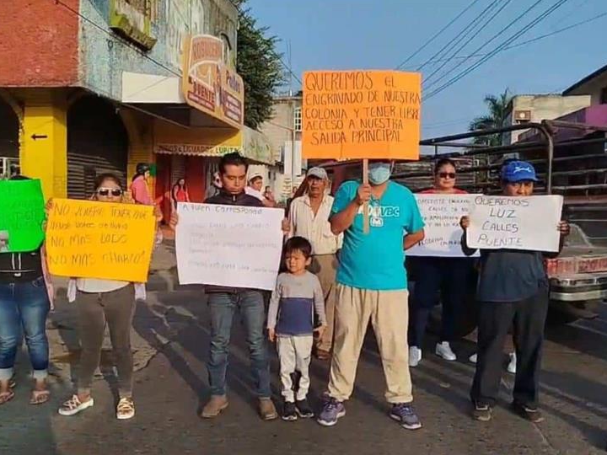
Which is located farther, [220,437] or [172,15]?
[172,15]

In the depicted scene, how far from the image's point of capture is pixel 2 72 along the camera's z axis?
13.2 m

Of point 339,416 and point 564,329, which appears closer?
point 339,416

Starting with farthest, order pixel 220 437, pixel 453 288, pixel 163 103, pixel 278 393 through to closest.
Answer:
pixel 163 103 > pixel 453 288 > pixel 278 393 > pixel 220 437

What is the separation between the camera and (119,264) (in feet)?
16.3

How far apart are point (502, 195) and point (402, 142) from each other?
0.88 metres

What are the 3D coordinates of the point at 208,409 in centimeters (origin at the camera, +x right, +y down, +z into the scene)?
(-67, 128, 506)

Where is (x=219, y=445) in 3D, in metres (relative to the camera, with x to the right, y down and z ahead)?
(-0.53, 1.37, 4.53)

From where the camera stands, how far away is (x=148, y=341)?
768 centimetres

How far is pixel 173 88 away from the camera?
15357 mm

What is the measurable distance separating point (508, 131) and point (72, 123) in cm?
1221

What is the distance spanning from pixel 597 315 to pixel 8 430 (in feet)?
22.0

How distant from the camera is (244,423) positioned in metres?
4.93

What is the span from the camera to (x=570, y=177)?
924 centimetres

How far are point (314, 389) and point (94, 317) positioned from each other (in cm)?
187

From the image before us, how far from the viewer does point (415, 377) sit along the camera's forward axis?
20.3 feet

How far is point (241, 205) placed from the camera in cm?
501

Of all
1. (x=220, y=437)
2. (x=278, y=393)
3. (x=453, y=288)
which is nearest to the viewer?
(x=220, y=437)

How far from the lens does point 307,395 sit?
548 cm

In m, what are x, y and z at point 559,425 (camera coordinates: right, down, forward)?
(1.75, 1.36, 4.92)

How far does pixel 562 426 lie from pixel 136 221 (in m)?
3.27

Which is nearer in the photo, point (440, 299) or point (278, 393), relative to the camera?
point (278, 393)

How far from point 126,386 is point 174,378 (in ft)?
3.48
